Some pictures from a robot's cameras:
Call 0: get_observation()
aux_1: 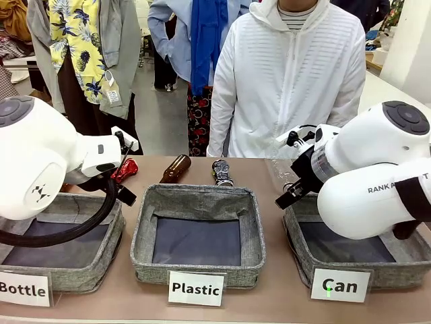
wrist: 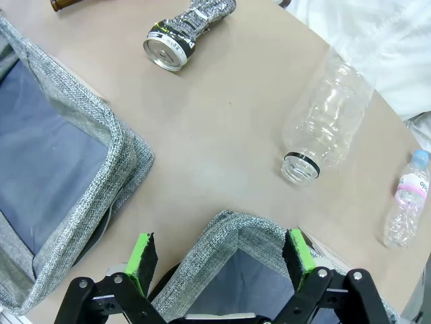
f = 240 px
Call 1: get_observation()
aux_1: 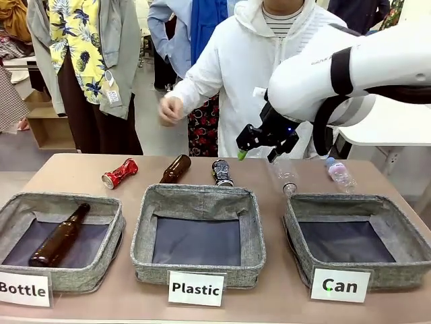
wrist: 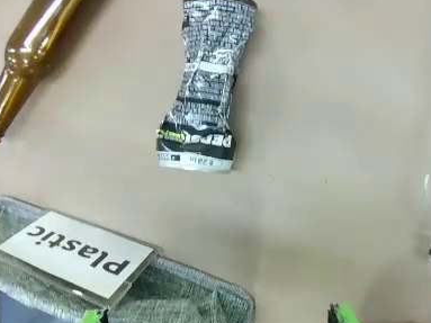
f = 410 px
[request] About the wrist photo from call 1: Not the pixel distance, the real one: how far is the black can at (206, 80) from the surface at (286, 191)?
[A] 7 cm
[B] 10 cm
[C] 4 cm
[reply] [B]
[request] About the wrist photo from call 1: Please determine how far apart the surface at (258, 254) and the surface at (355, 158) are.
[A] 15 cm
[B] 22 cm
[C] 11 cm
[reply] [C]
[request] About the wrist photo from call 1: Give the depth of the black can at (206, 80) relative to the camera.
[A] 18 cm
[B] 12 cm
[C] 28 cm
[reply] [C]
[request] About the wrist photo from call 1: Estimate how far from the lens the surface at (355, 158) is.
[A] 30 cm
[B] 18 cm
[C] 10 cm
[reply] [A]
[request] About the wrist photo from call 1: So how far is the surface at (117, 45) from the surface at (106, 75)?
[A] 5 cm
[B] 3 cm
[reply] [B]
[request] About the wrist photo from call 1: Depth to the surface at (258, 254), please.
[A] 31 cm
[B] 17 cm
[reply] [A]
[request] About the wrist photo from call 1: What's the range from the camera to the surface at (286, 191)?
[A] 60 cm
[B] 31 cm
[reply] [B]
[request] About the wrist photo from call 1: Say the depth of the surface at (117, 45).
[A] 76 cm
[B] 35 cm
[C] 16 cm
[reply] [B]
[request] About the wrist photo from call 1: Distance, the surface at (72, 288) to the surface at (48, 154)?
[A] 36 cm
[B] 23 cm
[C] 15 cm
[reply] [C]
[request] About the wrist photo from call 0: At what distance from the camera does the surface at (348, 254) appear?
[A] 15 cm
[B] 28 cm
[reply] [B]
